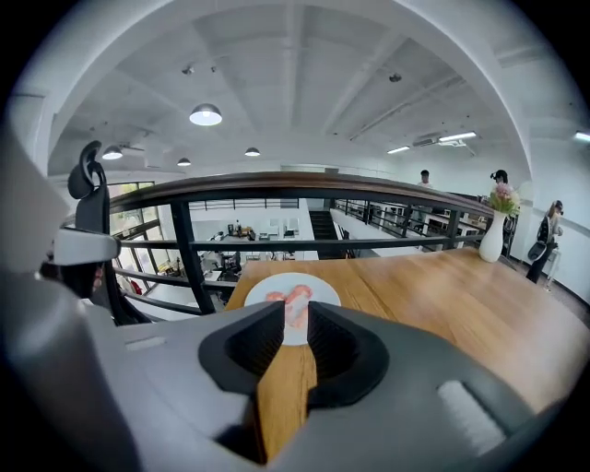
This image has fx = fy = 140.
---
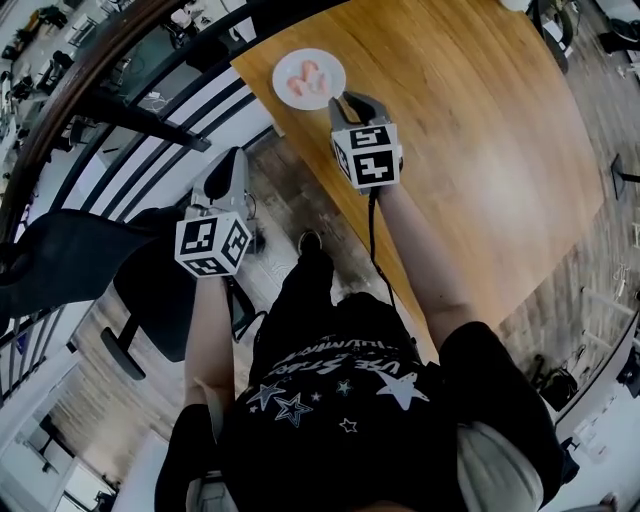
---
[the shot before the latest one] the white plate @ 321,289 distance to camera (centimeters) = 24.3
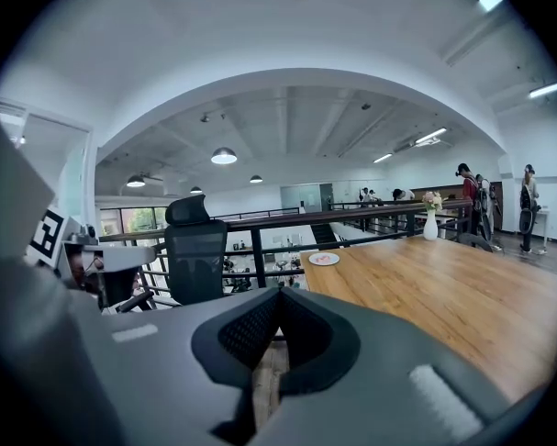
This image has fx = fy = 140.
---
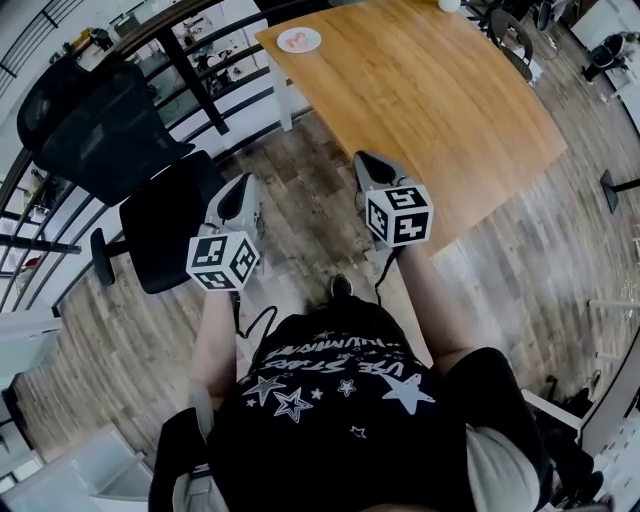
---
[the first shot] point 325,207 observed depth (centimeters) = 625.3
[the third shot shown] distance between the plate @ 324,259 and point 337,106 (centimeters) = 406.0
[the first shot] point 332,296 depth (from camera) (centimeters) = 22.5
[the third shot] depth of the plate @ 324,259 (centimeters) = 67.8
